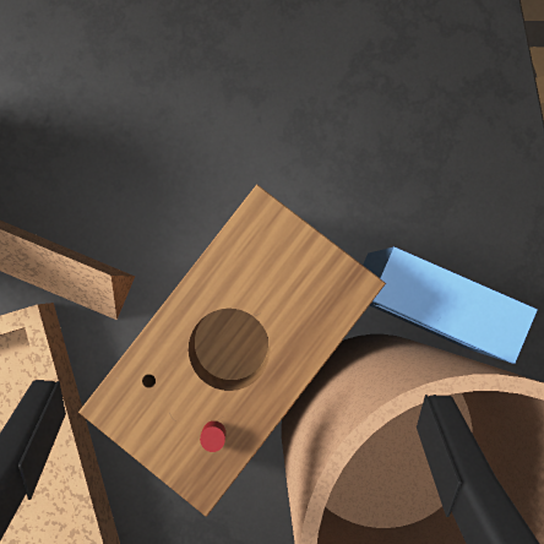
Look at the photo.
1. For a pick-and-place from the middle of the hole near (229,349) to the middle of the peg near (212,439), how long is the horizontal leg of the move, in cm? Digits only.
3.2
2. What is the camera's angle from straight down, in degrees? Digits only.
2
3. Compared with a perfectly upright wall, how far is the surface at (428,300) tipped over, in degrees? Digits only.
90
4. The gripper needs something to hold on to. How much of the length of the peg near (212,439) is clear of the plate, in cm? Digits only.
0.8
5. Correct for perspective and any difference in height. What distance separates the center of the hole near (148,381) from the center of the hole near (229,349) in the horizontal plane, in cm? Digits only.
3.4
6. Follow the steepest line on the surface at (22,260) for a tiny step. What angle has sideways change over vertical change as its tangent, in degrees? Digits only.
27
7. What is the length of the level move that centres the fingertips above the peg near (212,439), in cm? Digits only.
3.0
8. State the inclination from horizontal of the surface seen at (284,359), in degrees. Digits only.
0
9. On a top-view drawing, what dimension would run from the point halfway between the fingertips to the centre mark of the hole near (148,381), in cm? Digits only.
3.8
